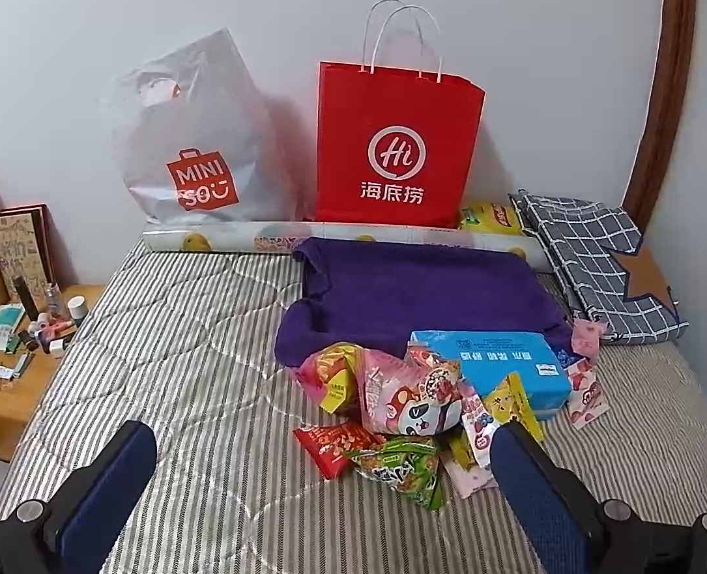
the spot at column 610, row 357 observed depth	47.3 cm
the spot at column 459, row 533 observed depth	27.2 cm
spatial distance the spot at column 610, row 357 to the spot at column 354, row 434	39.5 cm
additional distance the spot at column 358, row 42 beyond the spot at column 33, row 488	32.4 cm
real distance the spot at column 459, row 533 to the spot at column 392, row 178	48.0 cm
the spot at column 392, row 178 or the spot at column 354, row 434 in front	The spot at column 354, row 434
